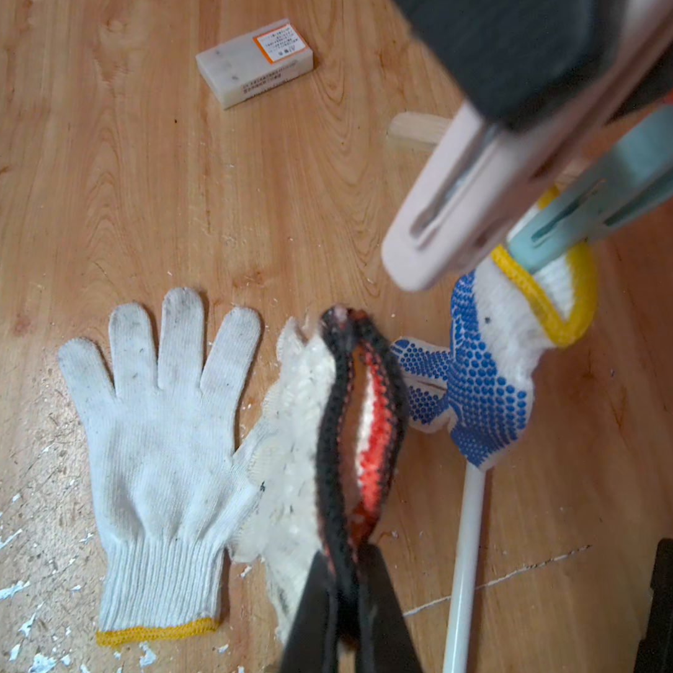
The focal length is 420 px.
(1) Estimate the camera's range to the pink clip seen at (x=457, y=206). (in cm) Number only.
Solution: 6.5
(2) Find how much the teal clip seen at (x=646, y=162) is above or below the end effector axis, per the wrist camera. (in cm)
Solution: up: 7.7
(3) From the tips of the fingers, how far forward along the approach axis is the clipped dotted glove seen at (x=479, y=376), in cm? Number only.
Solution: 7.2
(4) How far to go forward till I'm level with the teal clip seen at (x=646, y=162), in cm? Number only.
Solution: 4.9
